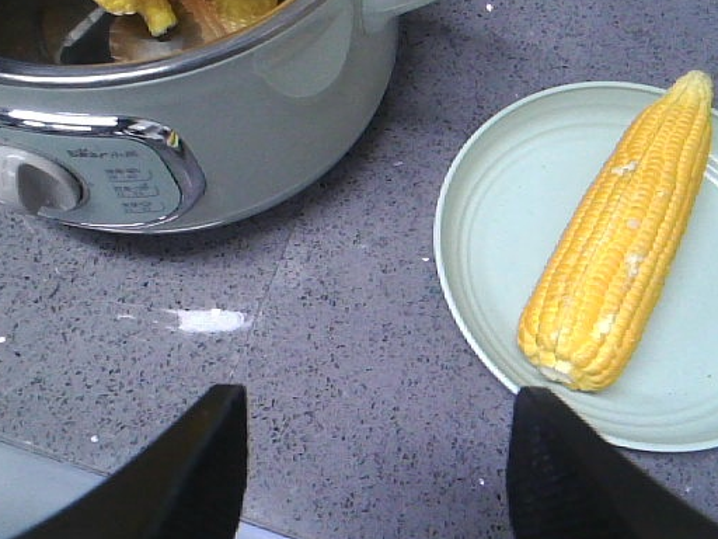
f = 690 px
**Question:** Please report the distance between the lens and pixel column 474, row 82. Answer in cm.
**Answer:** 41.7 cm.

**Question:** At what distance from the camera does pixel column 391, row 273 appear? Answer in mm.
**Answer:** 367 mm.

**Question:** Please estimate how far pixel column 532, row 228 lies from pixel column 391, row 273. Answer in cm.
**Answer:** 7.9 cm.

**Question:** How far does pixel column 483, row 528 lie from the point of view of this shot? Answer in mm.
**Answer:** 317 mm.

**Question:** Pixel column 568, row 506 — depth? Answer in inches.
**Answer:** 3.5 in.

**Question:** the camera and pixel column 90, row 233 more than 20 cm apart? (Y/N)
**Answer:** Y.

